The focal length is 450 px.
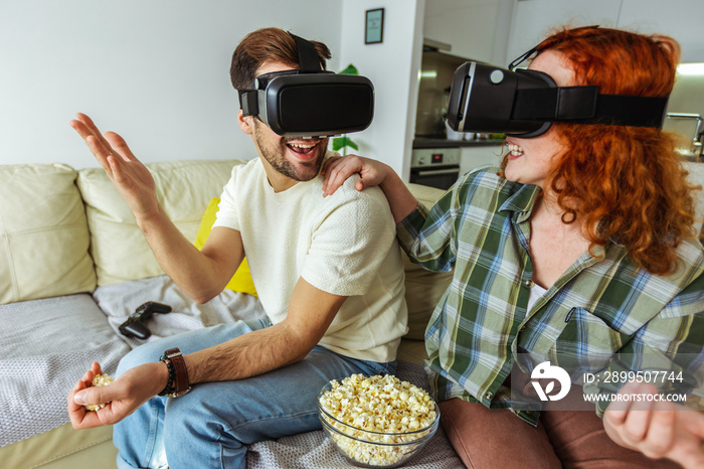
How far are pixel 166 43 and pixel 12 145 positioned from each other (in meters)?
0.89

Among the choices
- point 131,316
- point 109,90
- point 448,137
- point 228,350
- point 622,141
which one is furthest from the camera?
point 448,137

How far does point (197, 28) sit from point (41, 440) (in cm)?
209

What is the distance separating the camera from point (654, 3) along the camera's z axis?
321 cm

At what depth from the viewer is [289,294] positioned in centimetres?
109

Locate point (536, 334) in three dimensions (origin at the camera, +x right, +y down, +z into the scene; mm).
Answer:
(376, 204, 913)

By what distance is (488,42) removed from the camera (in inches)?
151

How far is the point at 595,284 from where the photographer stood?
2.80 feet

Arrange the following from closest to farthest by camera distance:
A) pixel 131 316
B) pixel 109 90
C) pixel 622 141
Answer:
pixel 622 141, pixel 131 316, pixel 109 90

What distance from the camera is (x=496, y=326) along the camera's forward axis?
94cm

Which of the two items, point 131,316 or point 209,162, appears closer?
point 131,316

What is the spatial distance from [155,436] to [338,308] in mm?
510

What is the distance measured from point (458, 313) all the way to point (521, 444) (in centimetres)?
28

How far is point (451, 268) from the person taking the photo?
117 cm

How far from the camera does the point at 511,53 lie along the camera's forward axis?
4.10 m

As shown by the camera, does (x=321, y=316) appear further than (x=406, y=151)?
No

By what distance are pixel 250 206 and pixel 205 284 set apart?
0.22 m

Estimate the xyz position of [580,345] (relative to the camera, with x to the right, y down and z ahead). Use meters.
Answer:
(0.45, 0.22, 0.88)

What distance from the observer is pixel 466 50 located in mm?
3680

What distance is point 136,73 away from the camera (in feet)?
7.52

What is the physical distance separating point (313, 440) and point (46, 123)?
2.00 metres

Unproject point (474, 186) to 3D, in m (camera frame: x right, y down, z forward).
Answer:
(0.28, -0.11, 1.03)

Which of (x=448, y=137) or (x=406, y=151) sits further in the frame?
(x=448, y=137)
